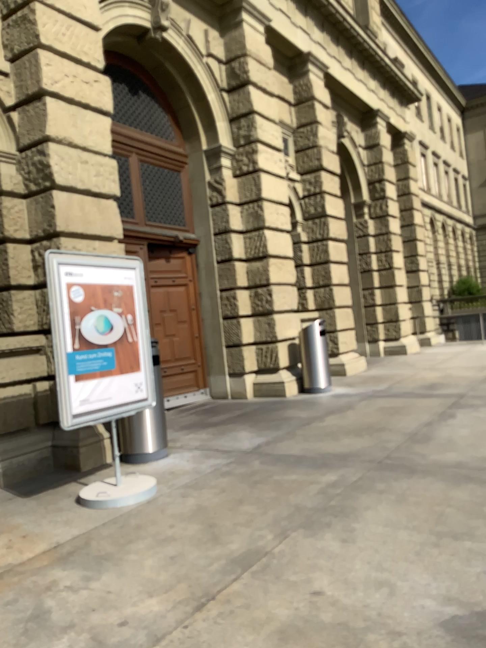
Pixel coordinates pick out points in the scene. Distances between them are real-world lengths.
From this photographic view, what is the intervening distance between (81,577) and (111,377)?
1.87 m

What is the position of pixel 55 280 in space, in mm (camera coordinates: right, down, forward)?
(-1464, -283, 4184)

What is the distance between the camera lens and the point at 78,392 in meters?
4.29

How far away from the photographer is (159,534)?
11.7 feet

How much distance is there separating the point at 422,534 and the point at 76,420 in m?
2.70

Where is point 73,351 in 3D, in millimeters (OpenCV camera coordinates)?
(-1368, 283, 4320)

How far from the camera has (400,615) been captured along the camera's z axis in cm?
237

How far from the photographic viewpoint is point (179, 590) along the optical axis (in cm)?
277

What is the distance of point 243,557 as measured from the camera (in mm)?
3074

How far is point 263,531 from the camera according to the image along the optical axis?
3.40 m

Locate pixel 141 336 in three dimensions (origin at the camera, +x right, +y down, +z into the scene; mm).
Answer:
(-932, 183, 4949)

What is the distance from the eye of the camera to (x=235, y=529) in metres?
3.50

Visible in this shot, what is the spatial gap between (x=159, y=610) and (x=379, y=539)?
1326mm

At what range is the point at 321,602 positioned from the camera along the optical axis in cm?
253

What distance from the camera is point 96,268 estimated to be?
14.9ft
